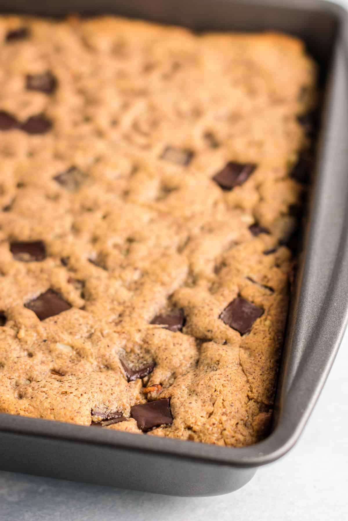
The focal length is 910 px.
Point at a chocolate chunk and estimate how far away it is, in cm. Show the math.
Position in the image: (48, 304)
Endpoints: (25, 307), (69, 304)
Size in the image = √((69 − 25)² + (307 − 304)²) = 44 px
Physical size ≈ 1.6 cm
Depth = focal length × physical size ÷ size in the image = 910 × 1.6 ÷ 44 = 33.1 cm
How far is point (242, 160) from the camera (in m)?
0.40
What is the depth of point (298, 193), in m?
0.38
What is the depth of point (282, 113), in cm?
42.2
